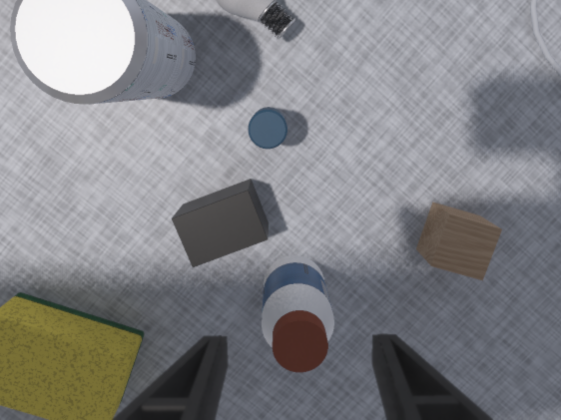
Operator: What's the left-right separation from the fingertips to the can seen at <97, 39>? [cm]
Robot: 7.8 centimeters left
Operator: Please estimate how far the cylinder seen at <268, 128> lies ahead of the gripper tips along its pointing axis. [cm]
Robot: 19.8 centimeters
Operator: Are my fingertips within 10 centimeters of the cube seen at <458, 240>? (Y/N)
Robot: N
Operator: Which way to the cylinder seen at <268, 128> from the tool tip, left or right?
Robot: Left
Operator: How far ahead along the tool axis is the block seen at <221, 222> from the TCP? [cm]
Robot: 19.9 centimeters
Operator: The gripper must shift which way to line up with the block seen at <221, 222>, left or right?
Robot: Left
